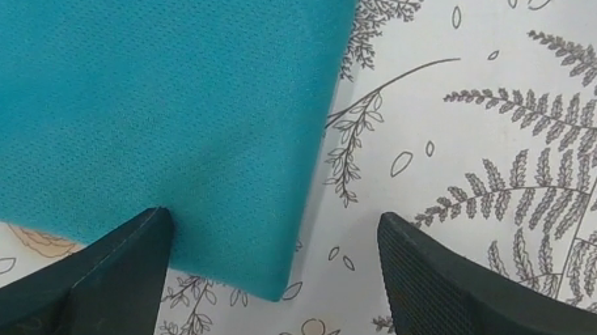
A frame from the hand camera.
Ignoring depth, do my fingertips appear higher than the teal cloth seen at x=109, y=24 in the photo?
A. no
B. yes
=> A
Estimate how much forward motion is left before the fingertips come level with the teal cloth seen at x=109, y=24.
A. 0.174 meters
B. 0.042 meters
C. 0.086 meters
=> B
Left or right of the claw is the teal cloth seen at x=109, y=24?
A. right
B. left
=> B
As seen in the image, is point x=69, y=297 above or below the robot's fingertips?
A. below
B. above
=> A
